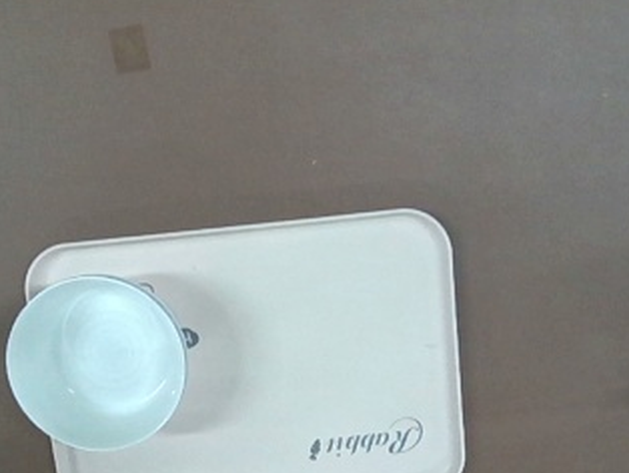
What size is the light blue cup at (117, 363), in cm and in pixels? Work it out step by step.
Physical size ≈ 11.8 cm
Edge pixels: (7, 363), (185, 363)
Apparent size = 185 - 7 = 178 px
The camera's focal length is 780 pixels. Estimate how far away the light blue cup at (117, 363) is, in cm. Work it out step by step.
Depth = focal length * physical size / apparent size = 780 * 11.8 / 178 = 51.7 cm
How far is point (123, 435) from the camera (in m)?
0.540
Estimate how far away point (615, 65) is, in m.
0.539
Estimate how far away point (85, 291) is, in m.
0.529
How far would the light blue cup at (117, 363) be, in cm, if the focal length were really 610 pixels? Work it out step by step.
Depth = focal length * physical size / apparent size = 610 * 11.8 / 178 = 40.4 cm
